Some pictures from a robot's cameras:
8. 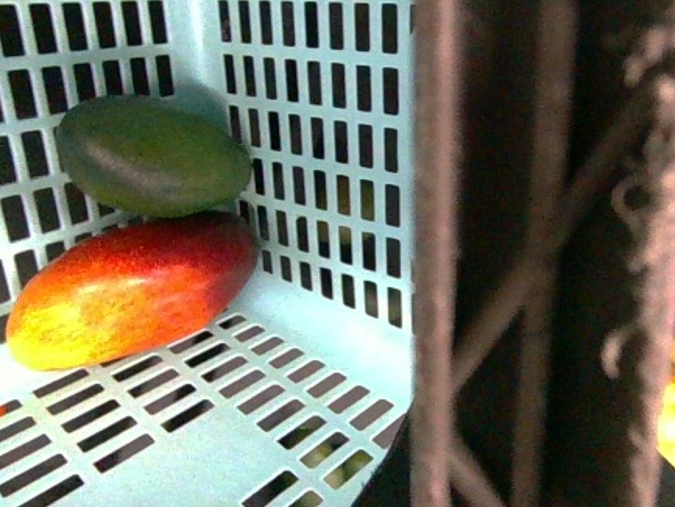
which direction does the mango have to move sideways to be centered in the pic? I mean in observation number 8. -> right
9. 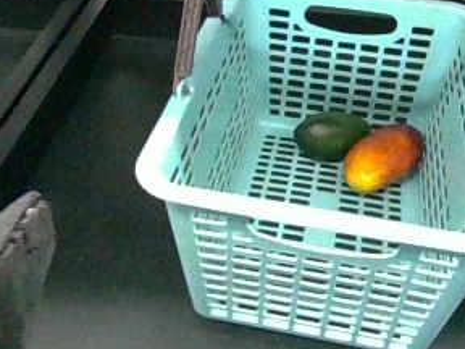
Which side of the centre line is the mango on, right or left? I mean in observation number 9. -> right
